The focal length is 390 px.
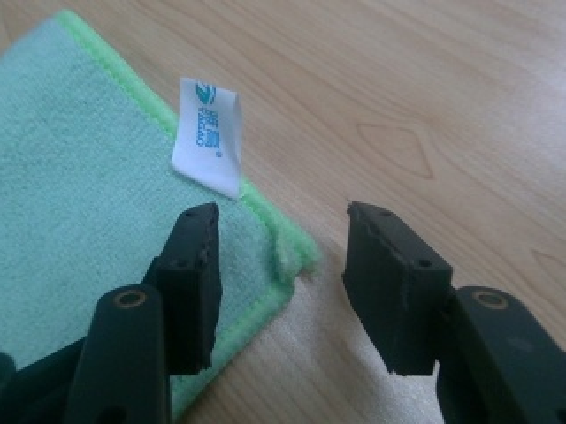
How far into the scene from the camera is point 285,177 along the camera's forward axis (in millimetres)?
132

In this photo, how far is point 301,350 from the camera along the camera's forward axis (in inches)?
4.37

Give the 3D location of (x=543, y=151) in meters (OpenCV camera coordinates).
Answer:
(0.092, -0.022, 0.144)

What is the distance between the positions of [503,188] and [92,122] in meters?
0.14

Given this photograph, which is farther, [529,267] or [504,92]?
[504,92]

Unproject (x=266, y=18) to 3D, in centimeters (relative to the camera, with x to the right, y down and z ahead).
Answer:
(-0.7, -8.0, 15.9)

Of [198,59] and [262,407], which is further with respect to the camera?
[198,59]

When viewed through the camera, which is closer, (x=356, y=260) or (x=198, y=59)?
(x=356, y=260)

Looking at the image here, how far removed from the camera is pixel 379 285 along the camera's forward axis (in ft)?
0.27

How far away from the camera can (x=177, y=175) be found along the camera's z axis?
11.3 centimetres

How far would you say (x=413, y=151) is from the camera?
5.49 inches

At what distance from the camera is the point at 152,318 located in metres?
0.06

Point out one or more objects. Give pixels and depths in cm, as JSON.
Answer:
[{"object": "cloth", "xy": [9, 230], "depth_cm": 9.9}, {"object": "white label", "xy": [206, 135], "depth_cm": 11.6}]

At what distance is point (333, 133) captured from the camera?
0.459 ft

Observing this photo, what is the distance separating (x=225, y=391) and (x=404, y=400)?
0.162 ft

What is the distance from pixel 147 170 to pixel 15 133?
47 millimetres

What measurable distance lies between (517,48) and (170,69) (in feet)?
0.45

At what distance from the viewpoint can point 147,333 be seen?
0.06 m
